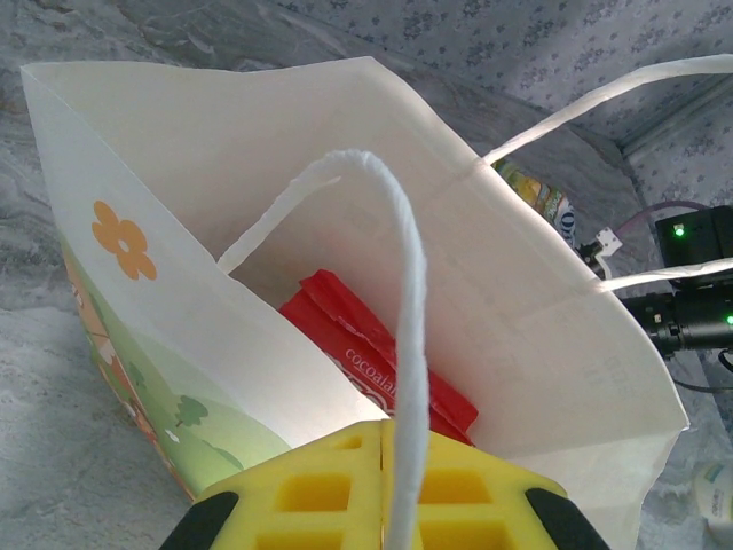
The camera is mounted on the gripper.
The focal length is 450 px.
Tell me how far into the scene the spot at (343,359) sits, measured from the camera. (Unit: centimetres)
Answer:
about 25 centimetres
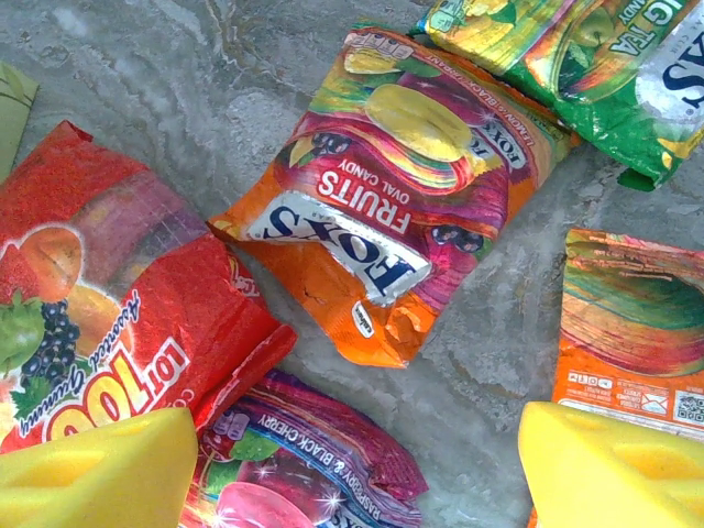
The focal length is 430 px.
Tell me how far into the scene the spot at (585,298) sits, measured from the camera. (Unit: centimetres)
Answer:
about 19 centimetres
